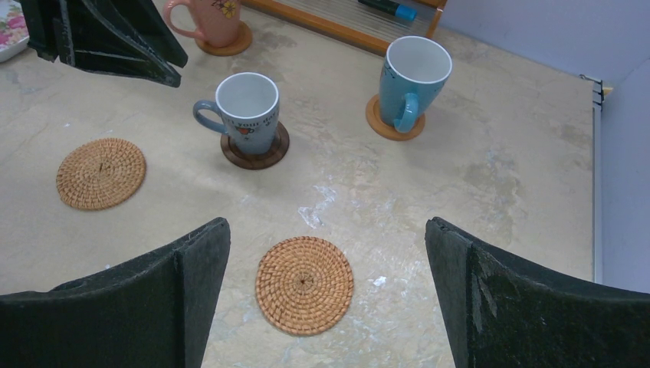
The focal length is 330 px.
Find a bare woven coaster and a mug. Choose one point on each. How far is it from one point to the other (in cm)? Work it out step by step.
Bare woven coaster: pixel (303, 281), depth: about 36.4 cm
Mug: pixel (244, 105), depth: about 39.4 cm
Difference across the image: about 21.3 cm
Depth difference = 39.4 - 36.4 = 3.0 cm
Total distance = sqrt(difference across the image^2 + depth difference^2) = sqrt(21.3^2 + 3.0^2) = 21.5 cm
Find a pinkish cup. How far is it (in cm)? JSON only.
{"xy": [222, 36], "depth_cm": 49.6}
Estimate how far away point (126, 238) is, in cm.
36.9
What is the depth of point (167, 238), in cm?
37.5
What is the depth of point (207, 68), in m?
0.50
